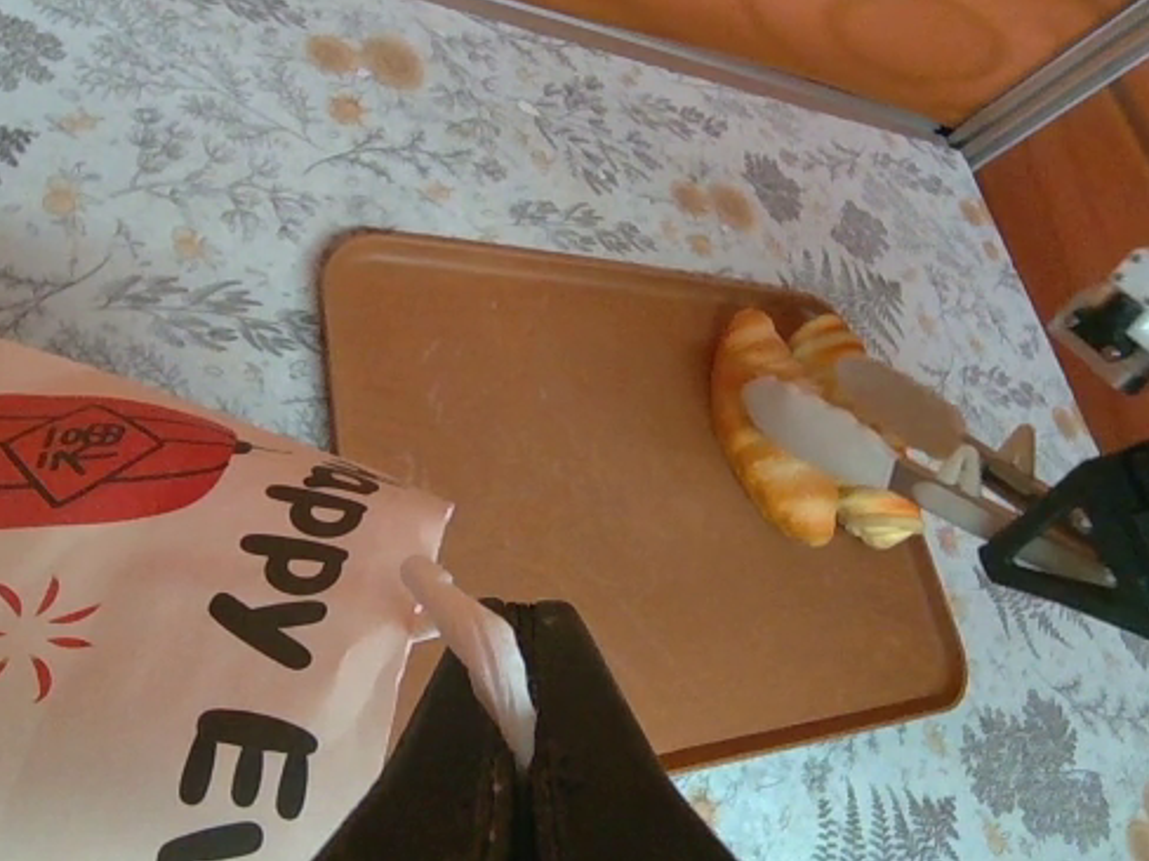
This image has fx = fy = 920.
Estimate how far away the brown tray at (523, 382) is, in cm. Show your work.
True size ≈ 27.9 cm
Edge pixels: (530, 253), (738, 753)
Apparent size = √((738 − 530)² + (753 − 253)²) = 542 px
Distance from the camera = focal length × true size / apparent size = 920 × 27.9 / 542 = 47.4 cm
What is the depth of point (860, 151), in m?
0.778
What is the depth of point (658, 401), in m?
0.523
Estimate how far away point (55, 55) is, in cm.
43.6
